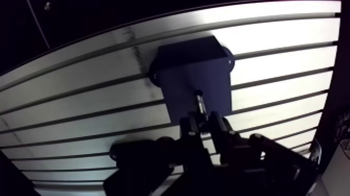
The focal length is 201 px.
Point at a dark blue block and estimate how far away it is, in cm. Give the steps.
Pixel: (190, 68)
Edge pixels: (159, 87), (230, 73)
Size in the image = √((230 − 159)² + (87 − 73)²) = 72 px
Real size ≈ 7.6 cm
Distance from the camera = focal length × real size ÷ size in the image = 201 × 7.6 ÷ 72 = 21.2 cm
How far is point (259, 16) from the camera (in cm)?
22.6
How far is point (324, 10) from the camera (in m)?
0.209
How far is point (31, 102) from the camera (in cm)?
31.0
